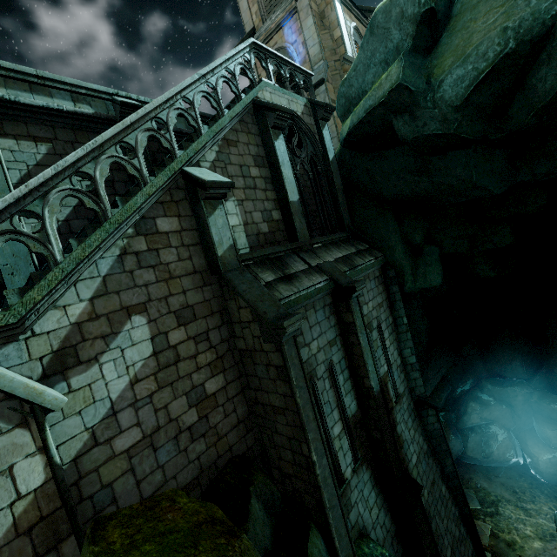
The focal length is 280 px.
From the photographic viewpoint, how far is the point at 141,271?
17.8 ft

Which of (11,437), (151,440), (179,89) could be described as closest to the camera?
(11,437)

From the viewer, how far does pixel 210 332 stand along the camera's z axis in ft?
20.7

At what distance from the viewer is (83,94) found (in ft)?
23.7

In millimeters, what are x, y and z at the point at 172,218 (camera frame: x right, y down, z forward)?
(-2308, -1301, 6078)

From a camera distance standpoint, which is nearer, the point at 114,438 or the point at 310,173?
the point at 114,438

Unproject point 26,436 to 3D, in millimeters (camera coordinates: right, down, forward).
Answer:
(-3128, 1961, 3457)

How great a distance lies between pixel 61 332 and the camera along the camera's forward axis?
4402 millimetres

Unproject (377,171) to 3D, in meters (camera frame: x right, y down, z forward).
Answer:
(3.39, -3.69, 9.55)

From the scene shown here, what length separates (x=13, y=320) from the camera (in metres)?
3.89

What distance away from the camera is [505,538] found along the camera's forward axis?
12.6 meters

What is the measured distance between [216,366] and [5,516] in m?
3.62

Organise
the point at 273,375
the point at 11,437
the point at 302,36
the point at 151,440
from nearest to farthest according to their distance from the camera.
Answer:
the point at 11,437, the point at 151,440, the point at 273,375, the point at 302,36

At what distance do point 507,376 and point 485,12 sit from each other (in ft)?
61.1

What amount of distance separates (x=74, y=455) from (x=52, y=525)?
923 mm

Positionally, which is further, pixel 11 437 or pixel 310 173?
pixel 310 173

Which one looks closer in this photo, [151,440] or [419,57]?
[151,440]

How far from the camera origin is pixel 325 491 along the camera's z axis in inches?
236

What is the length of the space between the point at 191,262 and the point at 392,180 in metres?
7.03

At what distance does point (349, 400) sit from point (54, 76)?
11385 mm

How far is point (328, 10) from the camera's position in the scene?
1395 cm

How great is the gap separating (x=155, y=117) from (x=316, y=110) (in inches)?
268

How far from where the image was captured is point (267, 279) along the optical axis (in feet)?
22.1
